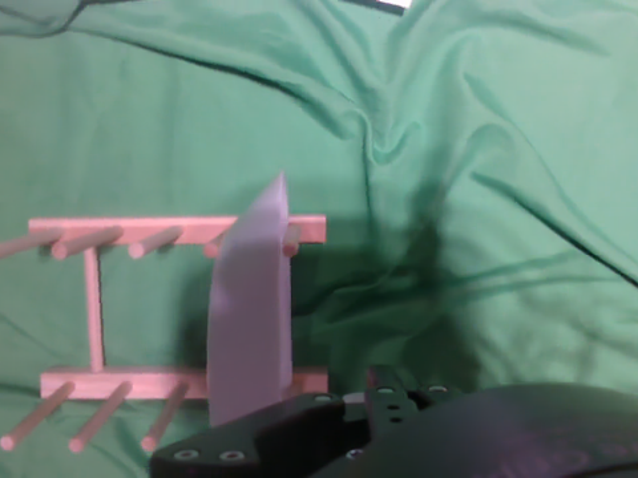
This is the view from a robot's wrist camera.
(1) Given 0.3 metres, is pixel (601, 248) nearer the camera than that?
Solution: No.
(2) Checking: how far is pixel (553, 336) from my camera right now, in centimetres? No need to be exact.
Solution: About 44 centimetres.
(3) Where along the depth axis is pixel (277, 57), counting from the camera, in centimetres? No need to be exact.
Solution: About 41 centimetres.
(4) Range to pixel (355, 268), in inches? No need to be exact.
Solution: About 17 inches.
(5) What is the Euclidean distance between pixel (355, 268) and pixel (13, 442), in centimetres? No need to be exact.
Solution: About 24 centimetres.
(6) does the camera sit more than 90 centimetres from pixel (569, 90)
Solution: No.
